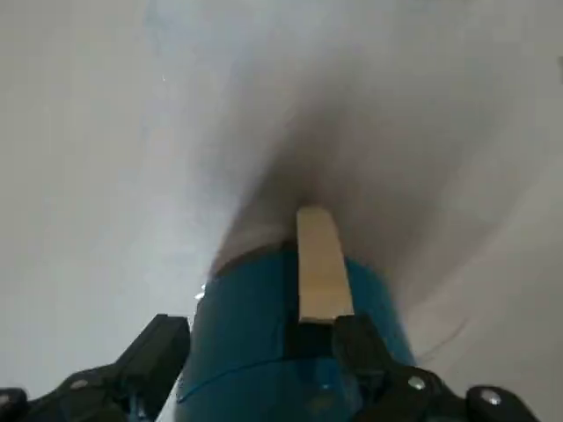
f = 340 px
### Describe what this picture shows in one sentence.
A blue rounded object with a flat tan piece sticking up from it sits between two black gripper fingers, against a pale surface with a dark shadow.

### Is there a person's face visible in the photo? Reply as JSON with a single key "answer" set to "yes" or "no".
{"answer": "no"}

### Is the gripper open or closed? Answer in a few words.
Open, fingers apart

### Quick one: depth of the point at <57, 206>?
32.0 cm

